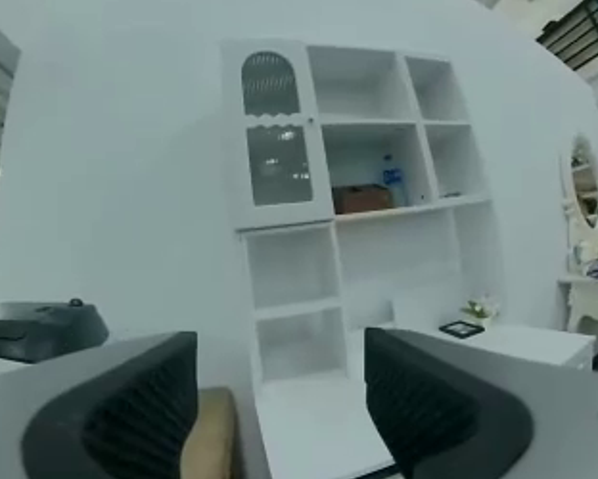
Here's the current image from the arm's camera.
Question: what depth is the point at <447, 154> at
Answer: 121.8 cm

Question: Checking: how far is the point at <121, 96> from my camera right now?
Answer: 112.2 cm

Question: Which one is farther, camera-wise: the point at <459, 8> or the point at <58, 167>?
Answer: the point at <459, 8>

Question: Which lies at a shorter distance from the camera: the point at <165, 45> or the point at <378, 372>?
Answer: the point at <378, 372>

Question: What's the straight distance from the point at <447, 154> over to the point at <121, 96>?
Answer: 156.3 cm

